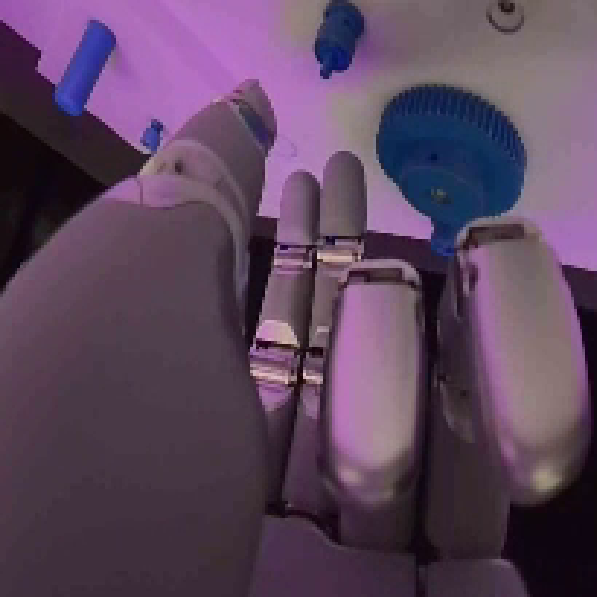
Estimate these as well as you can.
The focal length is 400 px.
How far into the scene is the spot at (228,59), counting from the camera? In m, please.

0.168

From the camera, how far is the small blue peg located at (339,30)? In m, please.

0.114

At which pixel can you see a blue gear, and how far away, in m?

(447,149), 0.138 m

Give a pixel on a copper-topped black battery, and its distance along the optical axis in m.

Not in this picture

Give me the depth of the spot at (106,36). In m, please.

0.154

